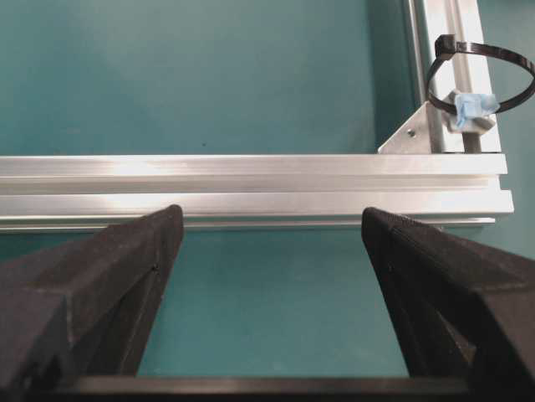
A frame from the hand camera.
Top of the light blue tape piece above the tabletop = 4.0 cm
